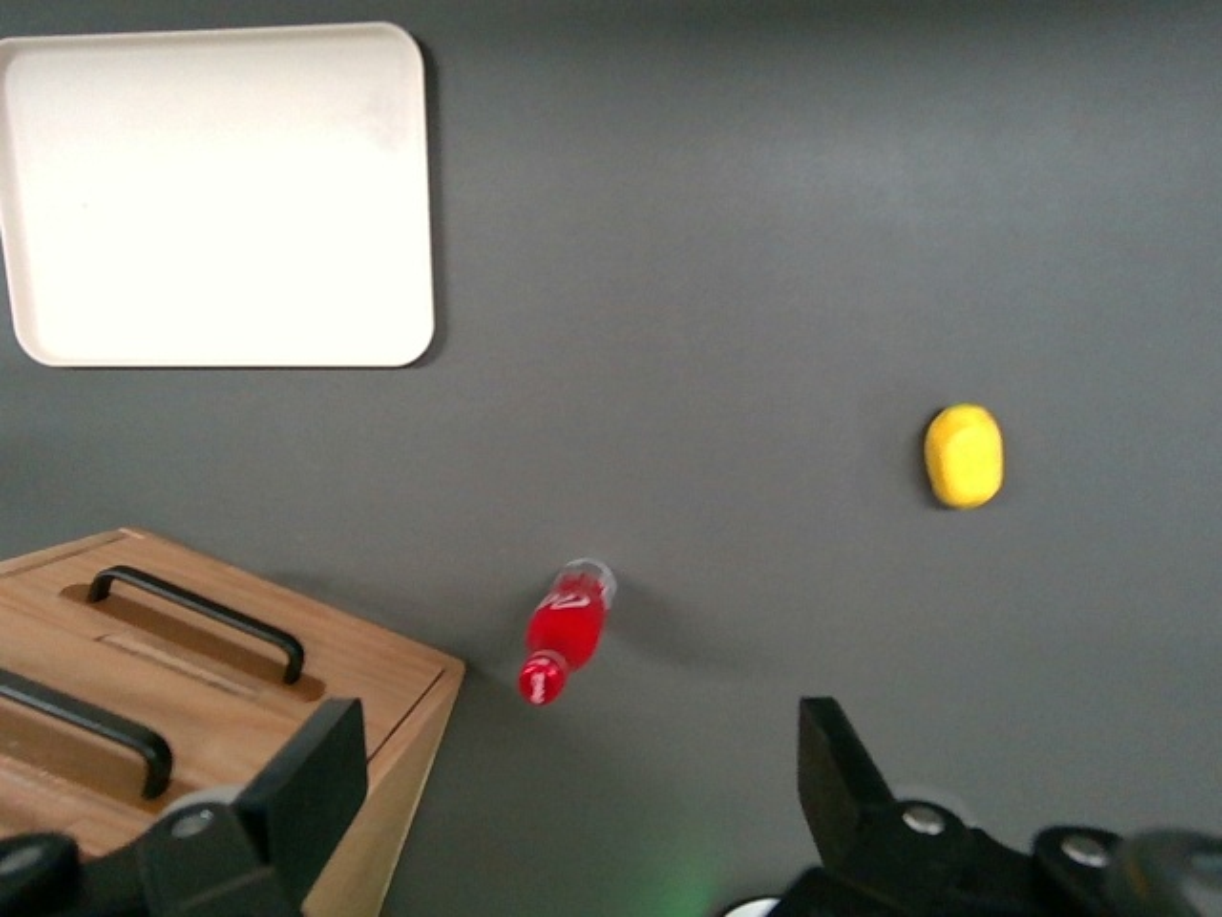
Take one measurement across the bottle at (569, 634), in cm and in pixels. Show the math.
True span ~ 5.2 cm
Endpoints: (531, 616), (596, 648)
Span in pixels = sqrt((596 - 531)**2 + (648 - 616)**2) = 72 px
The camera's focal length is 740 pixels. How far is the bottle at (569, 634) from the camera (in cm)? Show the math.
Distance = focal length * true span / span in pixels = 740 * 5.2 / 72 = 53.4 cm
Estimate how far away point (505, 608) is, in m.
0.65
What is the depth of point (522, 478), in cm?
62.8
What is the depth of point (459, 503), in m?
0.64
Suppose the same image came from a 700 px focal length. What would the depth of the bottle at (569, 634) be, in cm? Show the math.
Distance = focal length * true span / span in pixels = 700 * 5.2 / 72 = 50.6 cm
